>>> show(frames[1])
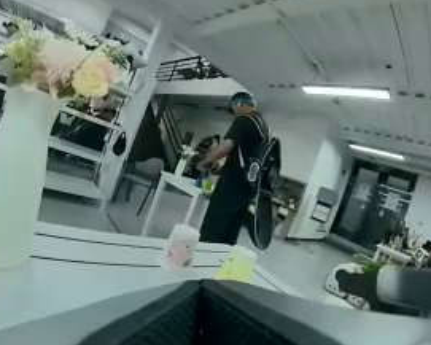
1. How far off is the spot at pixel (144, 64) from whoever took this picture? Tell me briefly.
Depth: 2.69 metres.
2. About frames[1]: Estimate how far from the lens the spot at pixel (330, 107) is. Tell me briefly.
Maybe 4.53 metres.
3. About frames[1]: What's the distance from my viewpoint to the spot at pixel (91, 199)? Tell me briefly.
Roughly 2.85 metres.
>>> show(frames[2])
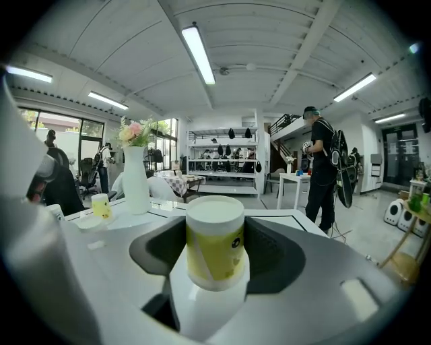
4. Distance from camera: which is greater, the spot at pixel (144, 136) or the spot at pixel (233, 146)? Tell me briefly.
The spot at pixel (233, 146), by depth.
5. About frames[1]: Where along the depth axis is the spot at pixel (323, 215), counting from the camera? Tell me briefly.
Estimated at 4.76 metres.
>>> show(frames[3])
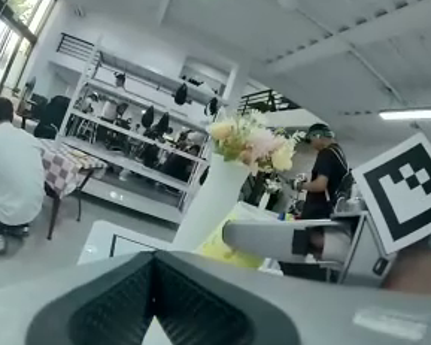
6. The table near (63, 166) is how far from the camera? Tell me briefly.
1.32 metres, roughly.
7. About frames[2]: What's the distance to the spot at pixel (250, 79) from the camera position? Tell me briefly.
1.89 metres.
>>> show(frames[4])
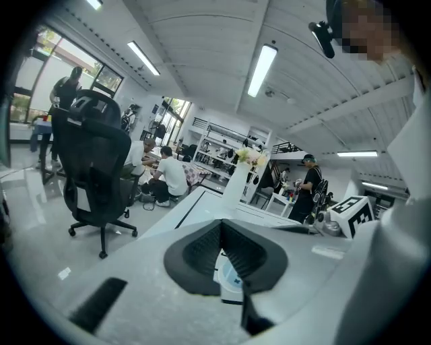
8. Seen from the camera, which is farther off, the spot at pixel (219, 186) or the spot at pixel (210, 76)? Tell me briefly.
The spot at pixel (219, 186), I'd say.
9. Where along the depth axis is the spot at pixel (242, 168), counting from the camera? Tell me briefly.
Somewhere near 0.47 metres.
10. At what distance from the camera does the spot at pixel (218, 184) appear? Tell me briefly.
3.37 metres, roughly.
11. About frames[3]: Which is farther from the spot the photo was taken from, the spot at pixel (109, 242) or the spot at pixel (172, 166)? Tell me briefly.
The spot at pixel (172, 166).
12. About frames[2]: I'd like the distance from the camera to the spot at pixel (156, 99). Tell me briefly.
Maybe 2.52 metres.
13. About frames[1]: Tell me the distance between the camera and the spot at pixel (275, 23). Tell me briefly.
2.65 metres from the camera.
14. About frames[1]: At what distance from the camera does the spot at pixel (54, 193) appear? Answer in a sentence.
The spot at pixel (54, 193) sits about 2.49 metres away.
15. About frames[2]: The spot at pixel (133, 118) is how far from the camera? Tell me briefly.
Somewhere near 3.47 metres.
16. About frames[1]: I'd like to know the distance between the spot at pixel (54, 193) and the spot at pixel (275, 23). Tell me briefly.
Roughly 3.39 metres.
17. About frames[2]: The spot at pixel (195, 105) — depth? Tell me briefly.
Estimated at 3.16 metres.
